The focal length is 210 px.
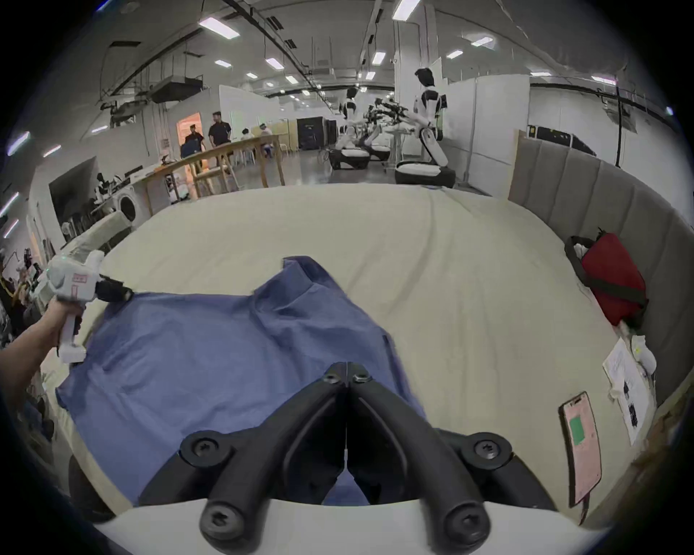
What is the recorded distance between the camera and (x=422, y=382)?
200 millimetres

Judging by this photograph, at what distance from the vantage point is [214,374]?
0.195 meters

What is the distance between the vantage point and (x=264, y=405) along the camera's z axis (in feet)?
0.553

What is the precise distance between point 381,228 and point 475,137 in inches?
118.77

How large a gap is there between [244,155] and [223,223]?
6.445 m

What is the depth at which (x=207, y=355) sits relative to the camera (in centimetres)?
21.3

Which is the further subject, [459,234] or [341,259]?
[459,234]

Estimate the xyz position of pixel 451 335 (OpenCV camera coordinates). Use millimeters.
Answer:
(140, 77, 245)

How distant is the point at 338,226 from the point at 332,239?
6.5 centimetres

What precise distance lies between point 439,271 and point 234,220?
59.8 centimetres

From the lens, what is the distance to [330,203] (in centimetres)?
64.0

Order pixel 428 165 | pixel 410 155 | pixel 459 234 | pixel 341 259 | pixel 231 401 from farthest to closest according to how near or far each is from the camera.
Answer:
pixel 410 155
pixel 428 165
pixel 459 234
pixel 341 259
pixel 231 401

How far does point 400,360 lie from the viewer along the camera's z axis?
0.223 m

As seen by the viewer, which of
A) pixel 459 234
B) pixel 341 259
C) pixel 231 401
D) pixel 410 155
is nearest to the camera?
pixel 231 401

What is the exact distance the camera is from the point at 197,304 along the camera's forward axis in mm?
273

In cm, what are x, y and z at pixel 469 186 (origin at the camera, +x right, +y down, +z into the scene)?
(185.0, -137.8, 254.2)

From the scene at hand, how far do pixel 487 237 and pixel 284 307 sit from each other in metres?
0.515

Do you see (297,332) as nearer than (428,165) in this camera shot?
Yes

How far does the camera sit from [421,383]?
19.9 cm

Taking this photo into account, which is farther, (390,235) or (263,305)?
(390,235)

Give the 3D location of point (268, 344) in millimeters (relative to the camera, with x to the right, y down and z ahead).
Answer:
(-95, 80, 227)

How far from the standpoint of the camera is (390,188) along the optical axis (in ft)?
2.581

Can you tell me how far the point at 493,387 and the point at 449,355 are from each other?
7.2cm
